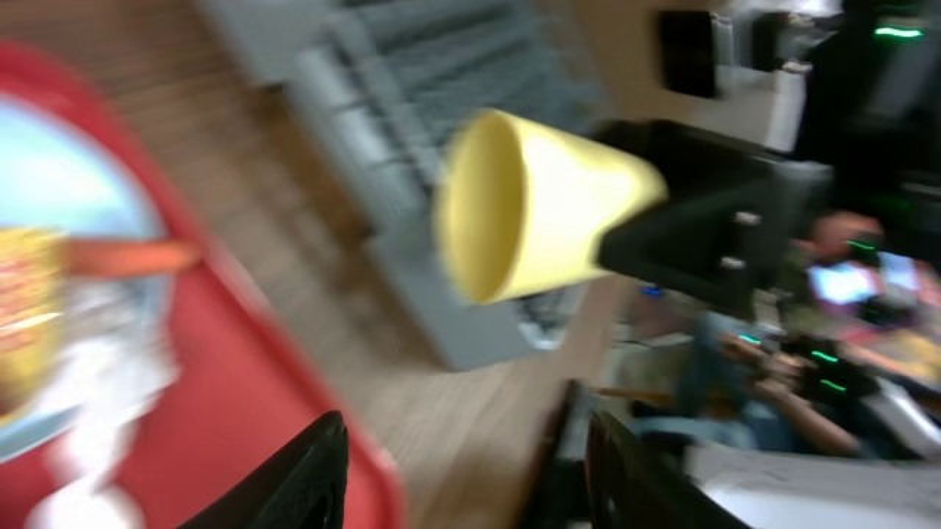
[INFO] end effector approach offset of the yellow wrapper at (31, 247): 3.7 inches
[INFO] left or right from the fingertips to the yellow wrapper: left
